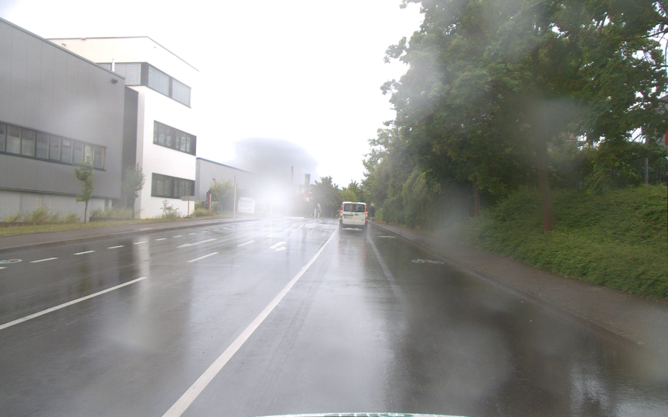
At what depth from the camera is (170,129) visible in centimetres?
4423

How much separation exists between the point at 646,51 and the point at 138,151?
36.4m

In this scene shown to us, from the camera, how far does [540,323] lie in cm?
806

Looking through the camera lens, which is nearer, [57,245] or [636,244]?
[636,244]

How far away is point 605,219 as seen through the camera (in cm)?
1599

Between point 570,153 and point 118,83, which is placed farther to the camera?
point 118,83

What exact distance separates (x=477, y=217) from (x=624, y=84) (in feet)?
51.6

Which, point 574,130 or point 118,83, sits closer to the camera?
point 574,130

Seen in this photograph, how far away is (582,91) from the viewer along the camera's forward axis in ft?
35.5

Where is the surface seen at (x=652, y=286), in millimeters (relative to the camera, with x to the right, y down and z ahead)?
(5693, 1418, 10210)

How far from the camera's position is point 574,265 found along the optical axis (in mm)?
13526

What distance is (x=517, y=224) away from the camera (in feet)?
69.4

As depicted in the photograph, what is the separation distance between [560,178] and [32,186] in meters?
24.7

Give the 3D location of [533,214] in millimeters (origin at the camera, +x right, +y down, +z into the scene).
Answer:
(7388, 338, 21355)

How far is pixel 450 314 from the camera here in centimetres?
856

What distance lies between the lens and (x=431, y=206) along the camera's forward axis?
33655 mm

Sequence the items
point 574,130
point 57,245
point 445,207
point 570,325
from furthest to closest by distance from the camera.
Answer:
point 445,207, point 57,245, point 574,130, point 570,325

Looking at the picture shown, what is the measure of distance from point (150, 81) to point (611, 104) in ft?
121

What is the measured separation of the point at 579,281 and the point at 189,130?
40.2 metres

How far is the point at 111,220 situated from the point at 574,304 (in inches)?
1055

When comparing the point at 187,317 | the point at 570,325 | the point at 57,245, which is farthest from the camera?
the point at 57,245

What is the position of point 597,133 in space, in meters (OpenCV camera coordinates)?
(4.79, -1.27, 10.42)

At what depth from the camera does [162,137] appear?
4320cm
